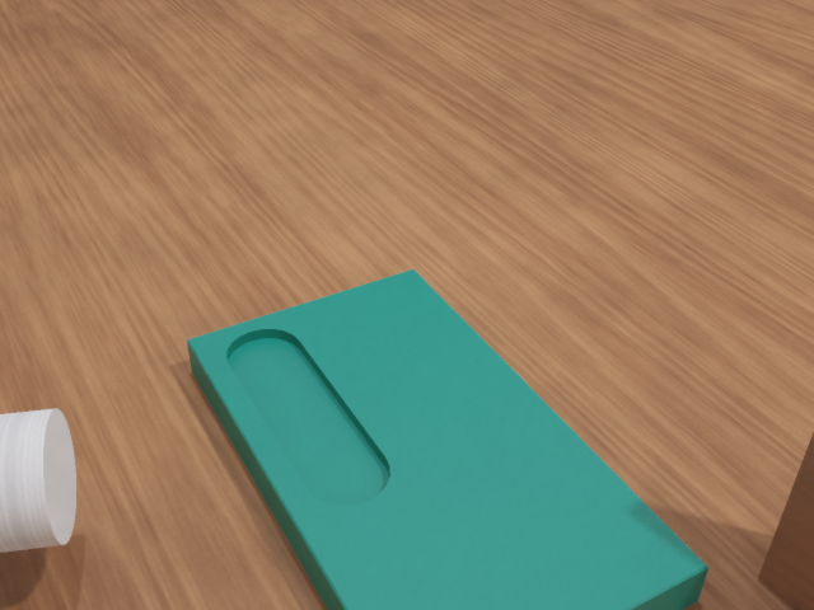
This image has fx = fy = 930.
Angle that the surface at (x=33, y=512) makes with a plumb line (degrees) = 18
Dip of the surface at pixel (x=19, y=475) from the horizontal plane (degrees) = 41
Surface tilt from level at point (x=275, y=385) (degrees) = 0
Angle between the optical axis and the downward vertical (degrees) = 53
